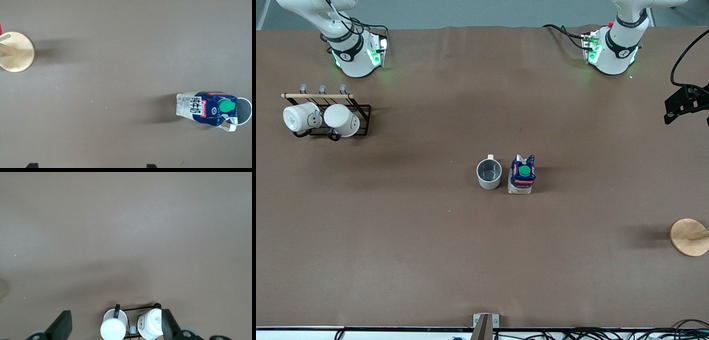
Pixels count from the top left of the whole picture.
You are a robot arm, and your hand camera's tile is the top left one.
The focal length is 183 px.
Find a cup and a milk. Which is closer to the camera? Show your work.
Cup: at (244, 109), depth ≈ 54.2 cm
Milk: at (205, 109), depth ≈ 46.3 cm
Compare the depths: 46.3 < 54.2
Closer: milk
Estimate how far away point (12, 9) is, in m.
0.57
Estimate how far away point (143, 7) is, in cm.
57.6
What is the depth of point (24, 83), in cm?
60.0
